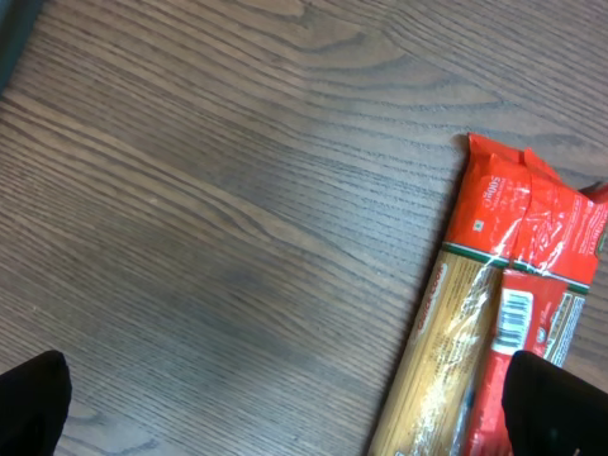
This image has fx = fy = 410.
Input: How far off is the pasta packet near <527, 223> from the hand's fingertips? [cm]
Output: 18.1 cm
